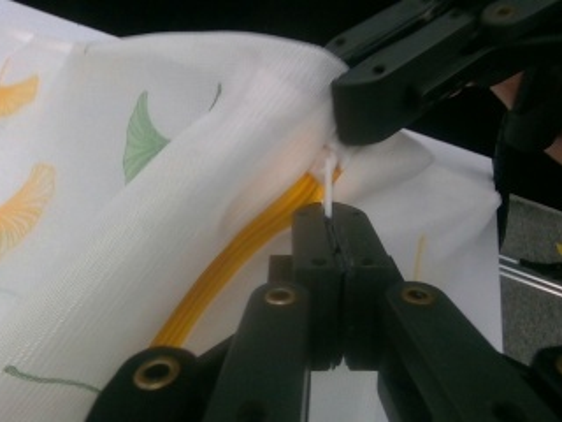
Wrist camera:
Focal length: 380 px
Given pixel [278, 324] and pixel [129, 20], return the one farther from the camera. Tell me briefly.
=> Pixel [129, 20].
How far is pixel [304, 282] from me, looking through this camera? Tell me briefly.
=> Estimated at 0.078 meters.
From this vantage point, how far off is pixel [483, 373]? Tell me briefly.
=> I'd estimate 0.050 meters.
More than 0.09 meters between the camera and pixel [434, 88]? Answer yes or no.
=> Yes
For pixel [376, 136] and pixel [144, 298], which is farther from the camera? Tell me briefly.
=> It would be pixel [376, 136].
